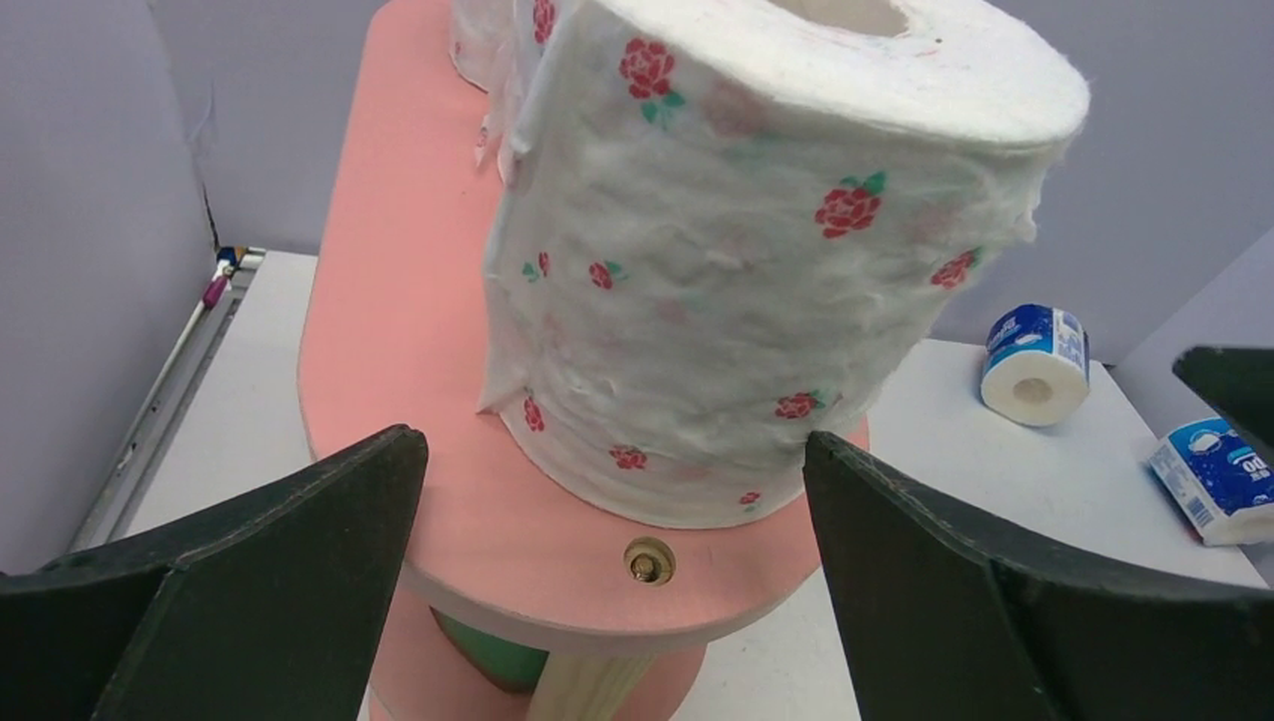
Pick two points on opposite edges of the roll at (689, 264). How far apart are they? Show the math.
Actual span: about 9.8 cm
Edges: (484, 264), (987, 264)
Span in the image = 987 - 484 = 503 px
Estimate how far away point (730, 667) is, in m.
0.512
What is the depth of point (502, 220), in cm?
12.9
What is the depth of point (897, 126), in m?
0.087
